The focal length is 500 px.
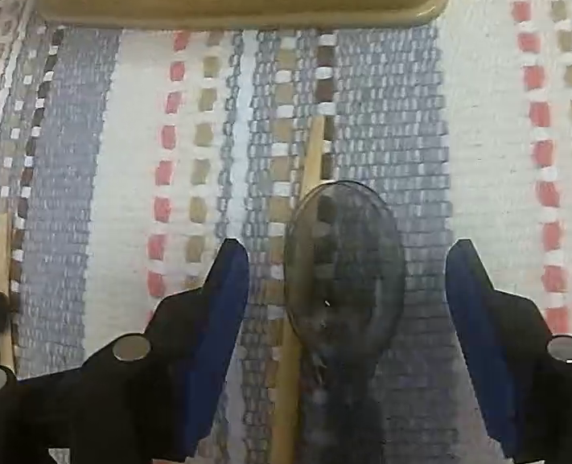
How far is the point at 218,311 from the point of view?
0.341 feet

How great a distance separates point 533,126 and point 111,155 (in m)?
0.149

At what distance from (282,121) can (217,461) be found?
0.115 metres

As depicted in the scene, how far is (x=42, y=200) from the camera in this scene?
18.5cm

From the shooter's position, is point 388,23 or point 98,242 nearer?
point 388,23

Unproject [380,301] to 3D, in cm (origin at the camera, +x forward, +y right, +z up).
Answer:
(14.4, 2.7, -2.1)

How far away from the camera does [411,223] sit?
145 mm

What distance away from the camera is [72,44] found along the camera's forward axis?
19.5 centimetres

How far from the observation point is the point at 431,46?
0.151 meters

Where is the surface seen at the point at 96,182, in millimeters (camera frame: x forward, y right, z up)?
(178, -72, 16)

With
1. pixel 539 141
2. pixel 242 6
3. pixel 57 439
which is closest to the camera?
pixel 57 439

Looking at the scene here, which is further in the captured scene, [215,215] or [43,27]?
[43,27]

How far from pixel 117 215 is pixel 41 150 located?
2.04 inches

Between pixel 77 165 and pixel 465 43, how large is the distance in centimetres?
15.1

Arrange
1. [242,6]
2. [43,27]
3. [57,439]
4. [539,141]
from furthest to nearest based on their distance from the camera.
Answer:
1. [43,27]
2. [242,6]
3. [539,141]
4. [57,439]

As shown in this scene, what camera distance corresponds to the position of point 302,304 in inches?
5.91

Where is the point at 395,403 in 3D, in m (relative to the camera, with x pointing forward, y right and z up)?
(0.139, 0.031, -0.052)

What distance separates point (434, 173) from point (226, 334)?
80 millimetres

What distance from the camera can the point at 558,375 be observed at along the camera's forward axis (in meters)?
0.072

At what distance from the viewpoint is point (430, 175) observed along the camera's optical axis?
0.477 ft

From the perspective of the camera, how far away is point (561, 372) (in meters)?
0.073
